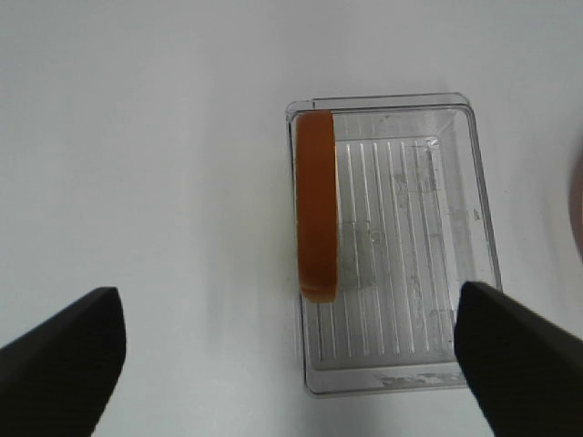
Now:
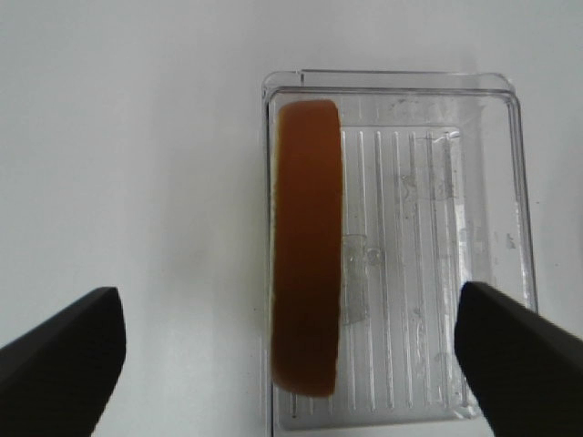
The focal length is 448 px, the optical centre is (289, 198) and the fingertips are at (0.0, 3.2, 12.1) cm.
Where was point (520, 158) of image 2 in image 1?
[477, 153]
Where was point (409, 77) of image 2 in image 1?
[393, 100]
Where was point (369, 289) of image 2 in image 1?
[374, 261]
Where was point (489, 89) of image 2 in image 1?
[450, 104]
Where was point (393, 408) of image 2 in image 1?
[399, 353]
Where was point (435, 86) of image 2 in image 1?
[411, 103]
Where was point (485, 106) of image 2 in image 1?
[454, 118]
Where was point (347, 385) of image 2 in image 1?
[362, 335]
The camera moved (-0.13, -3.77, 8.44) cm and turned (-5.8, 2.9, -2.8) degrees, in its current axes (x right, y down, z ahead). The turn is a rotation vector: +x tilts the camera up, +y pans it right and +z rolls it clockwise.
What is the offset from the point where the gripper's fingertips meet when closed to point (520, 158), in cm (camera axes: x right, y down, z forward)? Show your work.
In image 1: (477, 153)
Lens distortion: small
With the camera's turn undone = (477, 153) rotated by (5.8, -2.9, 2.8) degrees = (456, 117)
Shift in x = 456 − 520 = -64 px
Pixels from centre = 456 − 289 = 167 px
Depth = (focal length × move right − pixels from centre × move ahead) ÷ shift = (448 × (-0.13) − 167 × 8.44) ÷ (-64) = (-58.24 − 1409.48) ÷ (-64) = -1467.72 ÷ (-64) = 22.9 cm
Right of the camera ≈ 11.6 cm
Down from the camera ≈ -2.0 cm
From the fingertips = (right, down, depth) − fingertips = (11.6, -2.0, 22.9) − (0.0, 3.2, 12.1) = (11.6, -5.2, 10.8) cm
Between the fingers? no
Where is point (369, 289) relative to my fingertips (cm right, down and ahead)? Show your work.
In image 1: (374, 261)
Lens distortion: small
With the camera's turn undone = (374, 261) rotated by (5.8, -2.9, 2.8) degrees = (348, 218)
Shift in y = 218 − 289 = -71 px
Pixels from centre = 218 − 198 = 20 px
Depth = (focal length × move down − pixels from centre × move ahead) ÷ shift = (448 × (-3.77) − 20 × 8.44) ÷ (-71) = (-1688.96 − 168.8) ÷ (-71) = -1857.76 ÷ (-71) = 26.2 cm
Right of the camera = (x − centre x) × depth ÷ focal length = (369 − 289) × 26.2 ÷ 448 = 4.7 cm
Down from the camera = (y − centre y) × depth ÷ focal length = (289 − 198) × 26.2 ÷ 448 = 5.3 cm
From the fingertips = (right, down, depth) − fingertips = (4.7, 5.3, 26.2) − (0.0, 3.2, 12.1) = (4.7, 2.1, 14.1) cm
Between the fingers? no
